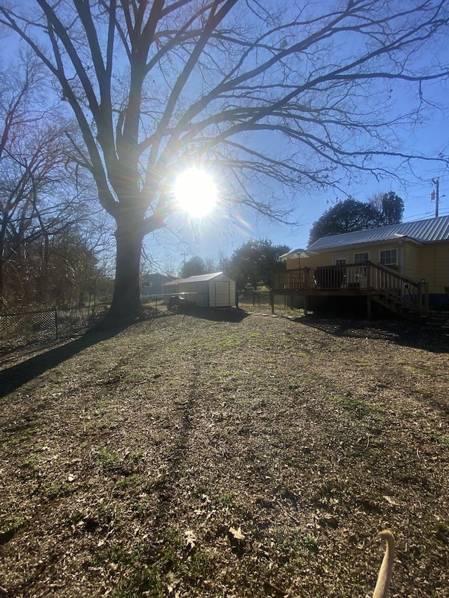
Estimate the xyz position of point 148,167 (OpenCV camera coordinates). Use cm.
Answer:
(-341, -589, 1212)

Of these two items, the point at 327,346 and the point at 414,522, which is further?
the point at 327,346

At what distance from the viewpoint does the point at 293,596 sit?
129cm

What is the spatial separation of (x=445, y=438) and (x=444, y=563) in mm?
1516

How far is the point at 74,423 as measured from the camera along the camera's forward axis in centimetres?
313

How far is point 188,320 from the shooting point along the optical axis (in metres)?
12.1

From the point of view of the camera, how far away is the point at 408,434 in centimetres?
268

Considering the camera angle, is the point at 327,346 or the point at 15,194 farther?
the point at 15,194

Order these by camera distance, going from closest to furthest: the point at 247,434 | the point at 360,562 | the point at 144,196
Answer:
the point at 360,562
the point at 247,434
the point at 144,196

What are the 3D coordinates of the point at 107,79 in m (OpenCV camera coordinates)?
(-4.46, -8.39, 10.32)

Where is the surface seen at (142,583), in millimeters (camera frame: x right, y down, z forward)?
(-413, 1441, 1367)

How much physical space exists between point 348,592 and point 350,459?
1.13m

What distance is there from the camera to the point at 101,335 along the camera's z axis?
900cm

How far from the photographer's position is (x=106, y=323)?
428 inches

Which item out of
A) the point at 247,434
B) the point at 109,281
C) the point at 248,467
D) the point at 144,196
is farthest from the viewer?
the point at 109,281

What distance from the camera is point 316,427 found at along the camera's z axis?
2.83 meters

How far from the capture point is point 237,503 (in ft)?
6.15

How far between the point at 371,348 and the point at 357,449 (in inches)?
180

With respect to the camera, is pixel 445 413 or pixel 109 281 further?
pixel 109 281

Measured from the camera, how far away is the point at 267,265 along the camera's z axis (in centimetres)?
3088

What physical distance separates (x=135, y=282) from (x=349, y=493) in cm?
1189

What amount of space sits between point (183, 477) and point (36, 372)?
4.59 m

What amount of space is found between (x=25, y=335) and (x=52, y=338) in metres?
0.81
